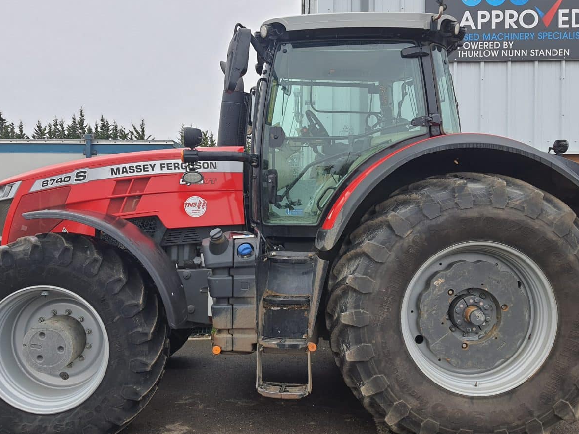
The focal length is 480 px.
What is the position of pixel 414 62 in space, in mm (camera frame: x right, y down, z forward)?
(825, -1025, 3199)

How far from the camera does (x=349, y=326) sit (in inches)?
107

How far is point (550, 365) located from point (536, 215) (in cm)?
86

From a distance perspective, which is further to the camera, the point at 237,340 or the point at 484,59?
the point at 484,59

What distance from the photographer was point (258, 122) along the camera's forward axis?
3.22m

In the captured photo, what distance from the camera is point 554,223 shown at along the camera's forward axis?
9.07ft

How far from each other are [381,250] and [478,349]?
0.86m

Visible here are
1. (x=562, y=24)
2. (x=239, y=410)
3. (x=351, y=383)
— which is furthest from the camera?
(x=562, y=24)

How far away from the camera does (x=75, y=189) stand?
11.1 feet

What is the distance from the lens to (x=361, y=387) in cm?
271

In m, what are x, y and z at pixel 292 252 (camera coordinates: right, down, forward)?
(0.02, 0.23, 3.12)

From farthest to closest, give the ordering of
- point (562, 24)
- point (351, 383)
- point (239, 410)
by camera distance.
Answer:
point (562, 24)
point (239, 410)
point (351, 383)

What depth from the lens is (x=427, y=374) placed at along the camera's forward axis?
2795 mm

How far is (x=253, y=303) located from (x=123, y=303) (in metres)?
0.78

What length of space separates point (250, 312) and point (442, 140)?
156cm

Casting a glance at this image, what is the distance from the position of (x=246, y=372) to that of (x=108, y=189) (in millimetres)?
2068

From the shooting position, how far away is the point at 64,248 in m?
2.88

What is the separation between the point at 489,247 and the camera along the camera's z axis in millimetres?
2871

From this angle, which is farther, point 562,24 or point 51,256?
point 562,24

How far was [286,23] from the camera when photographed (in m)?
3.11

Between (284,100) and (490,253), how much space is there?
1614mm

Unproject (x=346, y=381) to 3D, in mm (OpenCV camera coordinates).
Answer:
(330, 959, 2814)
